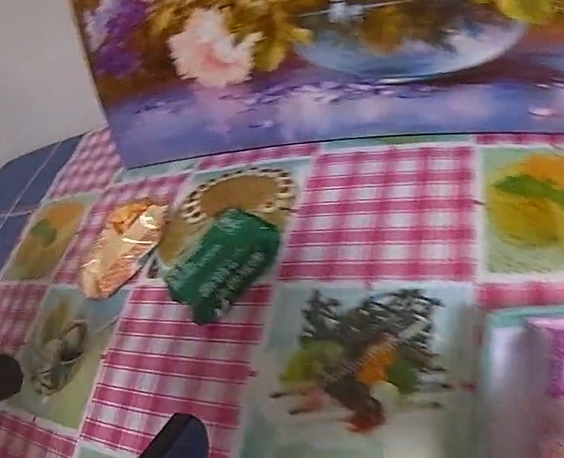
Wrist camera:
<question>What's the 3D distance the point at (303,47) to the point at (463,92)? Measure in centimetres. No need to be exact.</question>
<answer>13</answer>
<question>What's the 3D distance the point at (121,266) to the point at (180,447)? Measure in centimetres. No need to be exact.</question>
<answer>27</answer>
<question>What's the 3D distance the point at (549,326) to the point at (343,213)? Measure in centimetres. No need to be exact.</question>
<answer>16</answer>
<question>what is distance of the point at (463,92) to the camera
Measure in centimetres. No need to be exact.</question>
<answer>30</answer>
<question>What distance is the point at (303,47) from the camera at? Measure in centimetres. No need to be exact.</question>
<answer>33</answer>
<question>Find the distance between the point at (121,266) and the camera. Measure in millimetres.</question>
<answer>337</answer>
